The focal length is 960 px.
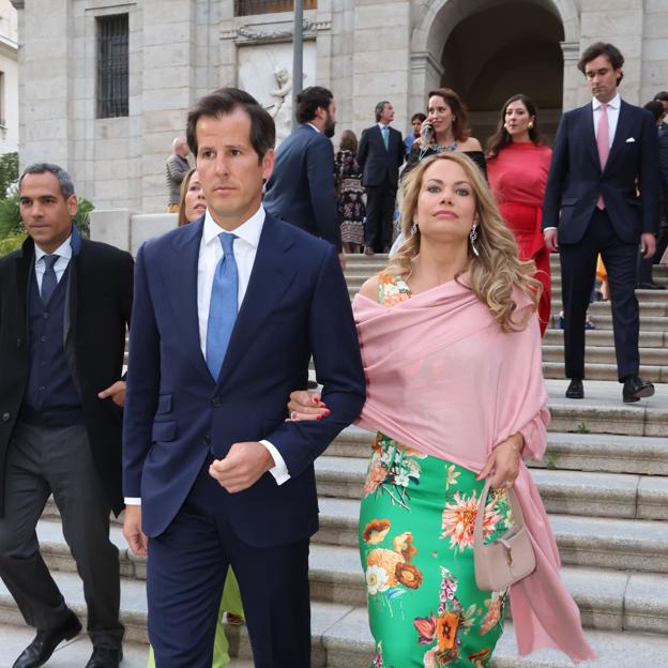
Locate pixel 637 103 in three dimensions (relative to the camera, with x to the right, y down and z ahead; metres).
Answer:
(5.32, -4.04, 16.77)

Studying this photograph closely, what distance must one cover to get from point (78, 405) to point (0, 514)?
59 cm

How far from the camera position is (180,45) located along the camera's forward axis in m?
20.3

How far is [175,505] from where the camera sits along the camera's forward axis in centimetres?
274

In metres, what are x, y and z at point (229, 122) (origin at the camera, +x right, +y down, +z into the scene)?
(-0.30, -0.62, 2.79)

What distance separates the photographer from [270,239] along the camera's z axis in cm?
287

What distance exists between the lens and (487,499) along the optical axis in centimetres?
304

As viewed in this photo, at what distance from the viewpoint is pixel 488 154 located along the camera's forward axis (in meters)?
6.91

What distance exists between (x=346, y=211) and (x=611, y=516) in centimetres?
846

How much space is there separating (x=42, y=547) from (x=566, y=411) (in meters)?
3.39

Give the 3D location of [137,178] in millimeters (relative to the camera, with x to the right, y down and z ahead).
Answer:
(-4486, -3557, 21844)

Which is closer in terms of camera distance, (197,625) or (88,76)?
(197,625)

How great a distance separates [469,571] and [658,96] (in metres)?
9.46

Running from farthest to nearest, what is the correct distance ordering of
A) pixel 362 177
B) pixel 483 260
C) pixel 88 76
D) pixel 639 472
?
pixel 88 76, pixel 362 177, pixel 639 472, pixel 483 260

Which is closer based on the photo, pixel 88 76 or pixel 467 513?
pixel 467 513

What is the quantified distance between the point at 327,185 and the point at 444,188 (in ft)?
11.5

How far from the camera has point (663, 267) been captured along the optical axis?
442 inches

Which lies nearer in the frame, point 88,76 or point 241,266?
point 241,266

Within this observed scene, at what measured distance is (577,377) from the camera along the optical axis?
22.1ft

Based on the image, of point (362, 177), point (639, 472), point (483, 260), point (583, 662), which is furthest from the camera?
point (362, 177)

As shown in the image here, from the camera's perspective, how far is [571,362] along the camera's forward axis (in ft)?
21.9

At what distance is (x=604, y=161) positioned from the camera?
6.45 metres

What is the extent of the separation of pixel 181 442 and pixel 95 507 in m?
1.56
